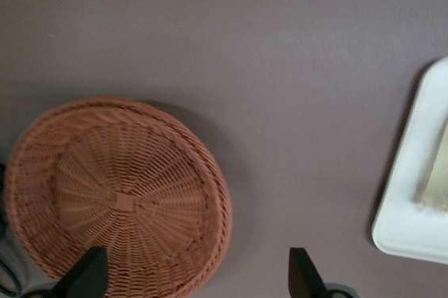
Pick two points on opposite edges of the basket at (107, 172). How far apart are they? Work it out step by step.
True size ~ 29.2 cm
Edges: (14, 149), (225, 253)
Size in the image = sqrt((225 - 14)**2 + (253 - 149)**2) = 235 px
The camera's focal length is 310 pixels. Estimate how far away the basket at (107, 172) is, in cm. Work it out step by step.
Distance from the camera = focal length * true size / size in the image = 310 * 29.2 / 235 = 38.5 cm
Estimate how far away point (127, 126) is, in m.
0.401
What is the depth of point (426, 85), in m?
0.369
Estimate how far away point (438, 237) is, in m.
0.424
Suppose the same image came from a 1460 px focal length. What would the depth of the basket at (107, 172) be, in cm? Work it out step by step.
Distance from the camera = focal length * true size / size in the image = 1460 * 29.2 / 235 = 181.4 cm
